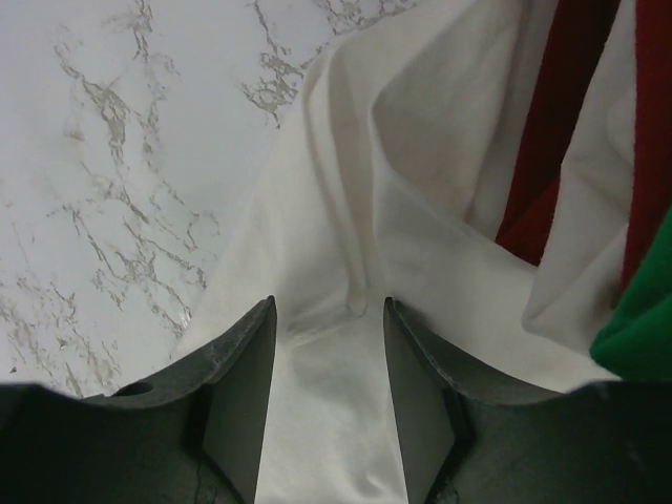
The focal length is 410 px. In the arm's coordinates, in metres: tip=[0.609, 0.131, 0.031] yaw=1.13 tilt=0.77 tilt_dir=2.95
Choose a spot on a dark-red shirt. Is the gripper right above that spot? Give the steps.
Dark-red shirt: at (557, 114)
Where the gripper would land: (333, 304)
Offset right in the picture ≈ 0.072 m
Offset up in the picture ≈ 0.065 m
Picture right, in the arm's axes = (cos(yaw), sin(yaw)) = (cos(1.13), sin(1.13)) = (0.427, 0.904)
Picture up, in the arm's axes = (-sin(yaw), cos(yaw)) = (-0.904, 0.427)
Move = offset right * picture right + offset up * picture up = 0.072 * (0.427, 0.904) + 0.065 * (-0.904, 0.427) = (-0.028, 0.093) m
Goal = tip + move = (0.609, 0.131) + (-0.028, 0.093) = (0.581, 0.224) m
Distance to move = sqrt((-0.028)^2 + 0.093^2) = 0.097 m
Lined up (within 0.02 m)? 0.097 >= 0.02, so no
